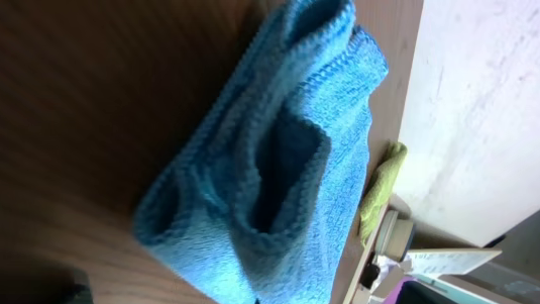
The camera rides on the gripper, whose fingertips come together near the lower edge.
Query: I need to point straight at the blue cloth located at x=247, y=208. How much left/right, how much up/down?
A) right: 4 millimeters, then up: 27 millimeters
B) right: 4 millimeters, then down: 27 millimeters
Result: A)
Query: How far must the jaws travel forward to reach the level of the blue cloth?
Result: 6 millimeters
